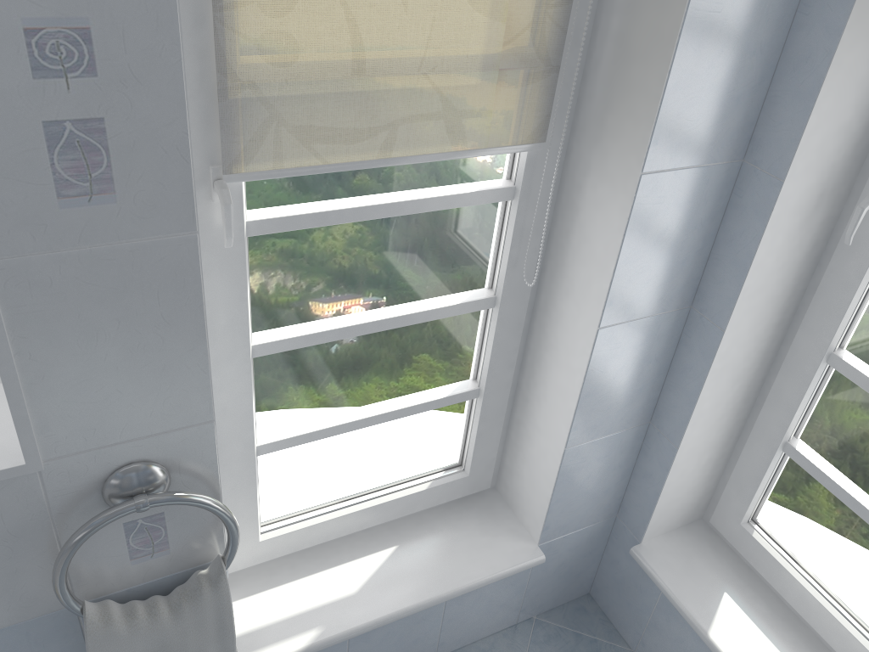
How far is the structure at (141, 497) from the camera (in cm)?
122.7
